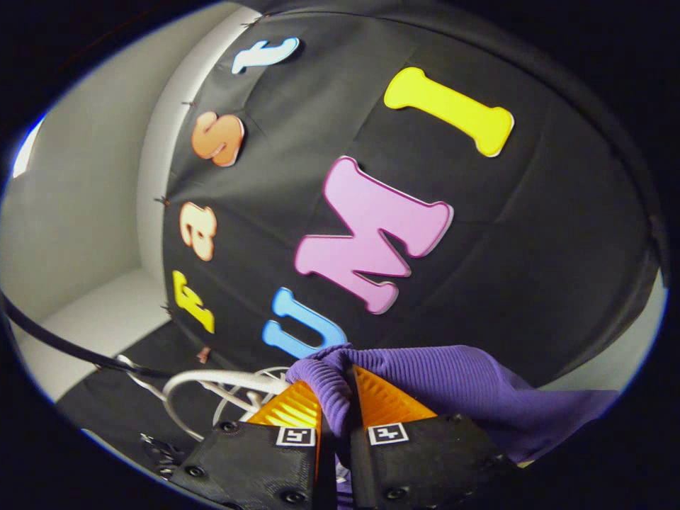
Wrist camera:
[INFO] estimated 3D distance, the surface at (324, 428) to the surface at (210, 229): 80 cm
[INFO] the surface at (304, 262) distance to camera: 59 cm
[INFO] estimated depth of the surface at (324, 428): 7 cm
[INFO] range to the surface at (423, 134): 38 cm
